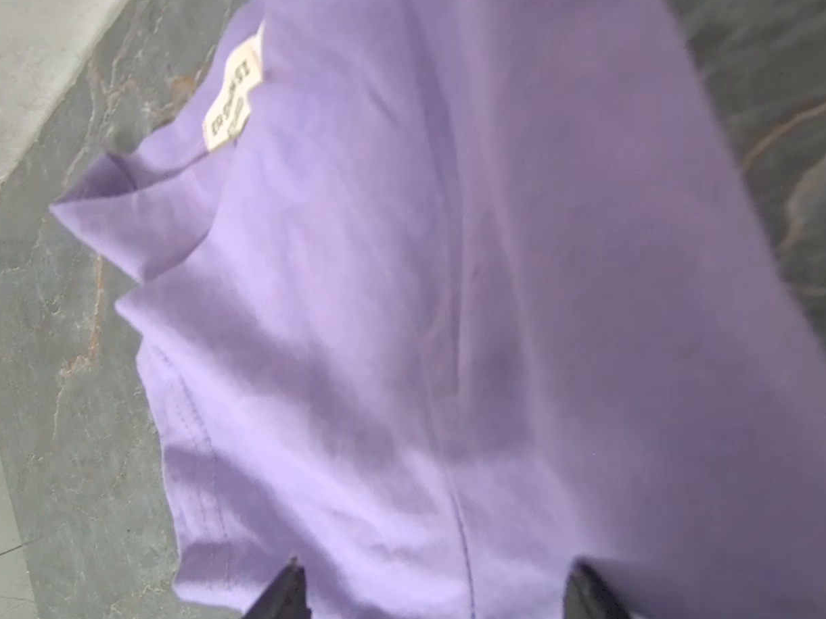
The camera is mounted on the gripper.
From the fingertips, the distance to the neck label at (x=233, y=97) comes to 0.131 metres.
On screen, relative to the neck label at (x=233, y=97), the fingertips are lower.
